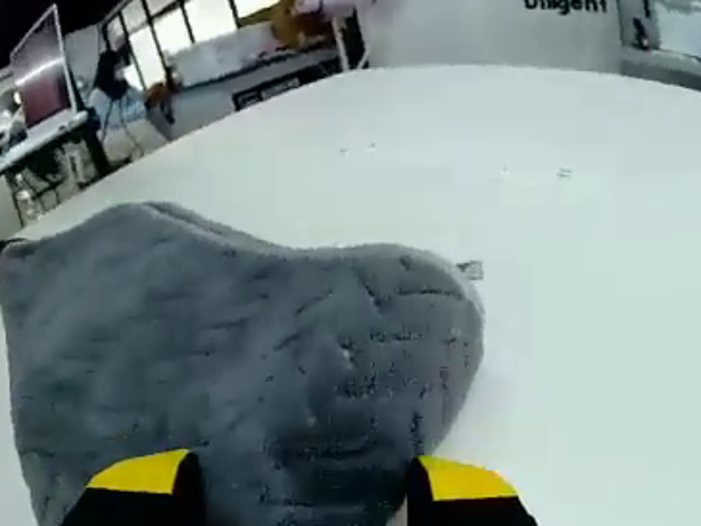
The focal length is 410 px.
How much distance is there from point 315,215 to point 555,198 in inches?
7.34

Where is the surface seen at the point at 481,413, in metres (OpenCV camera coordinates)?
(0.053, 0.059, 0.148)

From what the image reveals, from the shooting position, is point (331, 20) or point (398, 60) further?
point (398, 60)

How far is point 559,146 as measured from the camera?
1.162ft

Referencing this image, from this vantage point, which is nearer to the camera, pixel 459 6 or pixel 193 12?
pixel 459 6

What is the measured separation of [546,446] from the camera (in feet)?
0.421

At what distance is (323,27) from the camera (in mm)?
2554

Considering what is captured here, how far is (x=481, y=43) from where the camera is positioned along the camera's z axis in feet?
7.221

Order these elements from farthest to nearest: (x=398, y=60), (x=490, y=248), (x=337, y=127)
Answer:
1. (x=398, y=60)
2. (x=337, y=127)
3. (x=490, y=248)

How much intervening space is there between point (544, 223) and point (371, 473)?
0.684 ft

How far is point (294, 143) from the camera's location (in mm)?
513

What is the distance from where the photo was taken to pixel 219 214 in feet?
1.194

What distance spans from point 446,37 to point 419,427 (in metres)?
2.717

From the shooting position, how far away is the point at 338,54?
2330 millimetres

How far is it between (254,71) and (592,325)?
7.704 feet

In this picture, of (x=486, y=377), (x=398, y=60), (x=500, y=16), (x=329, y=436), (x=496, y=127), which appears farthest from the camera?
(x=398, y=60)

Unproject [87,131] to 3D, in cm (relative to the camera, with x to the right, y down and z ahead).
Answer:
(-56.1, -29.5, 71.4)

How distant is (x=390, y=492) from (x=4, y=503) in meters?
0.197

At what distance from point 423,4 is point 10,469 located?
281.3 centimetres

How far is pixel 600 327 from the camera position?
0.551ft

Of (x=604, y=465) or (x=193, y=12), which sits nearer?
(x=604, y=465)

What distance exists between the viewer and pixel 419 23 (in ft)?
7.576

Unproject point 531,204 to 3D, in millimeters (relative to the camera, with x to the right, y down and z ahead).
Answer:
(132, -42, 273)
